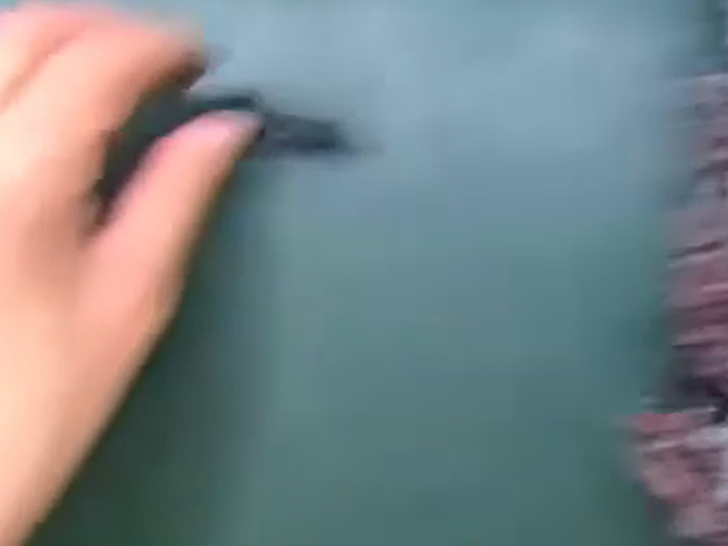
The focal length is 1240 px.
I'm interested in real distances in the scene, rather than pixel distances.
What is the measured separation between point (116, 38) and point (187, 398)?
0.11 meters

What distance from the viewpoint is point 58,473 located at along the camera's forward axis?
0.28 m

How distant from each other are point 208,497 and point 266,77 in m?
0.12

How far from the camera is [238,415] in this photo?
1.150 feet

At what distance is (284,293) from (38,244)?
103 millimetres

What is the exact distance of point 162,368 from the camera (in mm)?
338

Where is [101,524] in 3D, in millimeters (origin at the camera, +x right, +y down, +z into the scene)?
(-69, 66, 326)

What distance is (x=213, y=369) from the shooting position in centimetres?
34.6

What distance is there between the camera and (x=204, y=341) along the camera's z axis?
0.34 m

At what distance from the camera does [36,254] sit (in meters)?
0.27

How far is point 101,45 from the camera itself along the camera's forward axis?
0.28m

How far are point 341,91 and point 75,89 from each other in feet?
0.33

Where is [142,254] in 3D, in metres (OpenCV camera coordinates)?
(-0.052, -0.004, 0.290)

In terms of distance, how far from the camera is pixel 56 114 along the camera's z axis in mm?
270

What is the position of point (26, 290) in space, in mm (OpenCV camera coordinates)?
(-72, 4, 265)

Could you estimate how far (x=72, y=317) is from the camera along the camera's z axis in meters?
0.27

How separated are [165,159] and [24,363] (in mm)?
64
